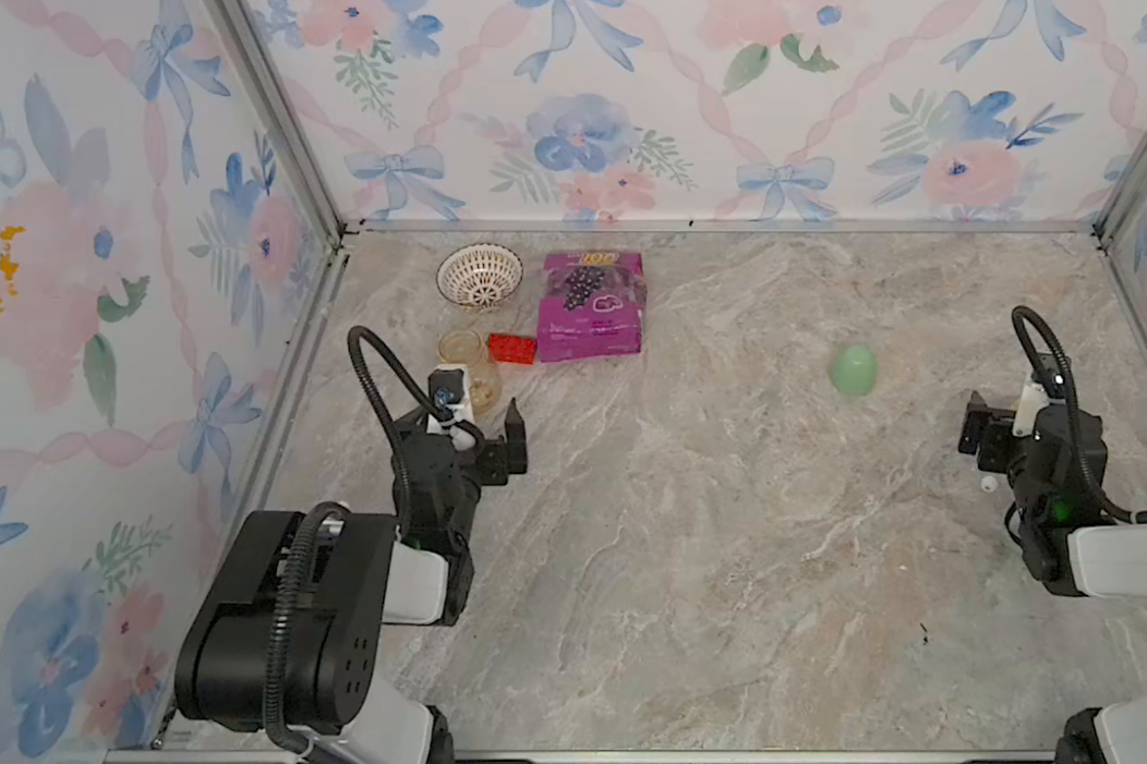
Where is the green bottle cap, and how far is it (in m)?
(854, 370), 1.044 m
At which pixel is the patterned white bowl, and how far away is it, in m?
(479, 275), 1.154 m
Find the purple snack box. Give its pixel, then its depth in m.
(592, 304), 1.054 m
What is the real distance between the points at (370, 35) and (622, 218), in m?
0.438
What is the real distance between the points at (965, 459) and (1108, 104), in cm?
53.5
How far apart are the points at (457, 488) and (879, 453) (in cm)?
51.6
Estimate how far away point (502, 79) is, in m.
1.078
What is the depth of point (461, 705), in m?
0.817
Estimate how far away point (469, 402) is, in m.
0.827
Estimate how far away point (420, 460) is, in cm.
72.9
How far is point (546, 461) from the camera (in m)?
0.992
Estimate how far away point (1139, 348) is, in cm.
110.9
